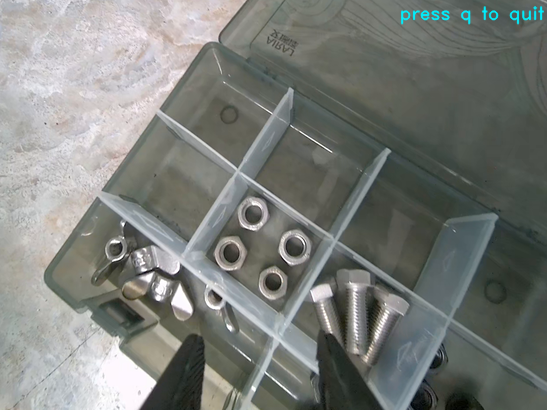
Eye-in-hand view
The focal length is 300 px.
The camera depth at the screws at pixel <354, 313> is 21.2 cm.
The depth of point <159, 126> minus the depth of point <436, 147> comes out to -3.3 cm.
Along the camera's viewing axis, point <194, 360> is 8.6 cm out.
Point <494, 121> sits 24.7 cm from the camera.
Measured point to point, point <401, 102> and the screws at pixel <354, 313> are 16.2 cm apart.
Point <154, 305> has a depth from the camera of 23.3 cm.
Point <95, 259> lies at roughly 22.4 cm from the camera.
